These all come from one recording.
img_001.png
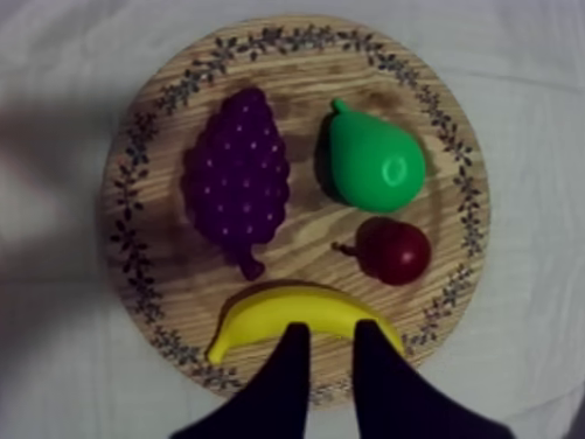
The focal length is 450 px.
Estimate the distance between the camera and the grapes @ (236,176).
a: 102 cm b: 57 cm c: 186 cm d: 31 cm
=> d
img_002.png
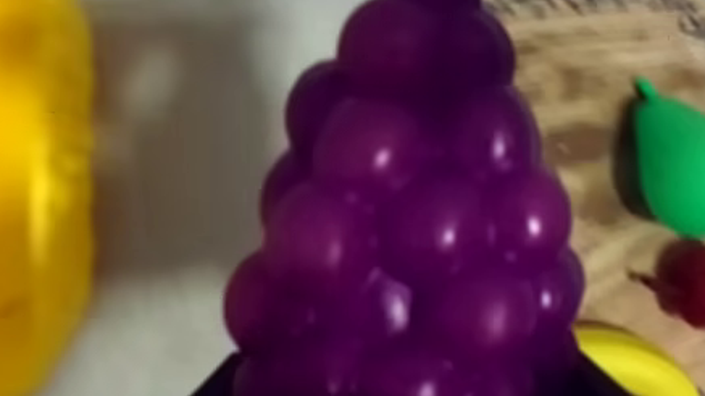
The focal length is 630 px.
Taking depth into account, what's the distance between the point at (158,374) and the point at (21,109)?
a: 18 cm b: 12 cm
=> a
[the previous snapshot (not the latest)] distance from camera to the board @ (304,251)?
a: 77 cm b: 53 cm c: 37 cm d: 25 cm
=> c
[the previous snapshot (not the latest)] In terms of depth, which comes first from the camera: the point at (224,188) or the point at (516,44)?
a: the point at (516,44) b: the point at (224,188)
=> b
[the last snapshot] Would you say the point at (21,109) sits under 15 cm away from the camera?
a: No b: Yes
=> a
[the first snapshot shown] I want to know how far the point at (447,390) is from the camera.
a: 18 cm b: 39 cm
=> b
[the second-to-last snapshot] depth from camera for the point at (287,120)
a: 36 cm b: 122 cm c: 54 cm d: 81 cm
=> a
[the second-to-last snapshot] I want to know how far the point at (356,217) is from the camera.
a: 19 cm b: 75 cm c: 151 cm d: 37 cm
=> d
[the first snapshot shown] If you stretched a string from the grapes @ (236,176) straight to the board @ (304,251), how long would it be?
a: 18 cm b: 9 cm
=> b
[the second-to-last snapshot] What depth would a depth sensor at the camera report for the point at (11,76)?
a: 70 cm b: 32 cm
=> b
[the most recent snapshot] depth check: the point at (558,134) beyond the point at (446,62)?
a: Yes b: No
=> a
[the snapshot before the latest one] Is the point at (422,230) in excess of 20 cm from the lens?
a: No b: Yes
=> b
